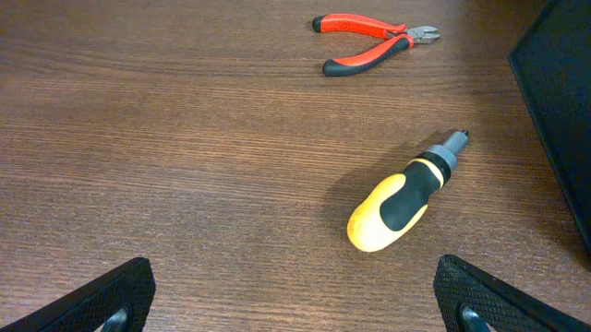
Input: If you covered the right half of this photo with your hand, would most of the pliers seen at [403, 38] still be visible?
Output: No.
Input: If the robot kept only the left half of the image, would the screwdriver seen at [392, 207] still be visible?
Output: No.
